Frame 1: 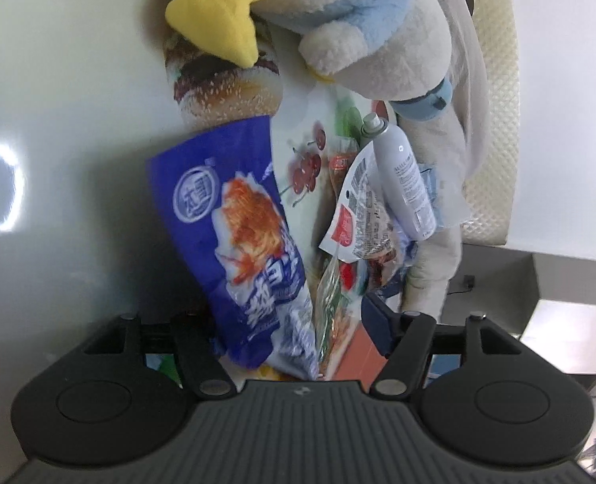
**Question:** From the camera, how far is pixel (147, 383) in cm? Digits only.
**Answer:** 5.7

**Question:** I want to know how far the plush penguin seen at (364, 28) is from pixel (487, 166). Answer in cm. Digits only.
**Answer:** 184.9

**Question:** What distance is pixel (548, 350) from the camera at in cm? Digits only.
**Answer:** 144.4

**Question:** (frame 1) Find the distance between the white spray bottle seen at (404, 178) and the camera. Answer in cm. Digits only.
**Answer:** 33.3

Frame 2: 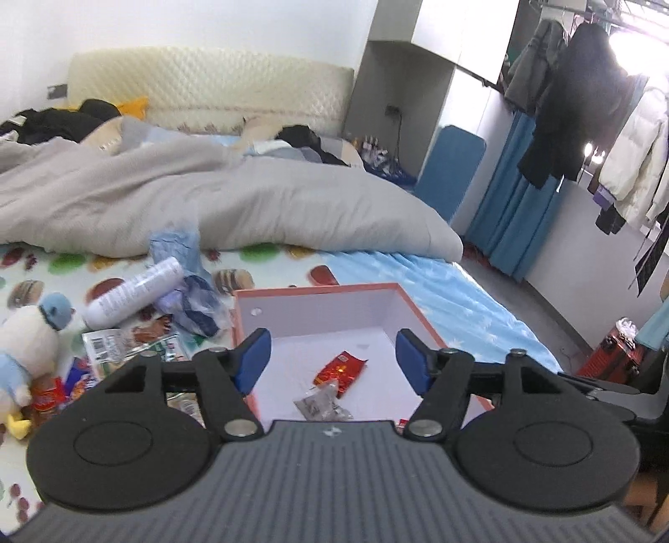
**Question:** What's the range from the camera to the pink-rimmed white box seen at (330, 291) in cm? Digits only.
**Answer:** 54.3

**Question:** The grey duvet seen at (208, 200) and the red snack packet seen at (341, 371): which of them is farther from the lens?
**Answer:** grey duvet

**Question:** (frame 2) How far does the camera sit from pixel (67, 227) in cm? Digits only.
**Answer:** 50.9

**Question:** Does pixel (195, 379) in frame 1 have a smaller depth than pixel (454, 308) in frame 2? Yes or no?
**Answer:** yes

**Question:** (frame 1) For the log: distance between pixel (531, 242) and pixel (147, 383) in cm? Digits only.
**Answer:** 233.8

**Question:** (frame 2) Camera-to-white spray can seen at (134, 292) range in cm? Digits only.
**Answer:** 47.3

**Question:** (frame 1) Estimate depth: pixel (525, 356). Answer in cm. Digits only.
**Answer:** 5.9

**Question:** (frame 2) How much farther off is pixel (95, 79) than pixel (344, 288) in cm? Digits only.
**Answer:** 60.8

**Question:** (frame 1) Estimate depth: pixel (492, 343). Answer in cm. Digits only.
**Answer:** 7.4

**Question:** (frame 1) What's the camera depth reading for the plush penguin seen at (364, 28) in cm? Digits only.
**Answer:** 10.6

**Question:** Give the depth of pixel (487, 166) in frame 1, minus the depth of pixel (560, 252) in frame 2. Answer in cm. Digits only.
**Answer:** -32.5

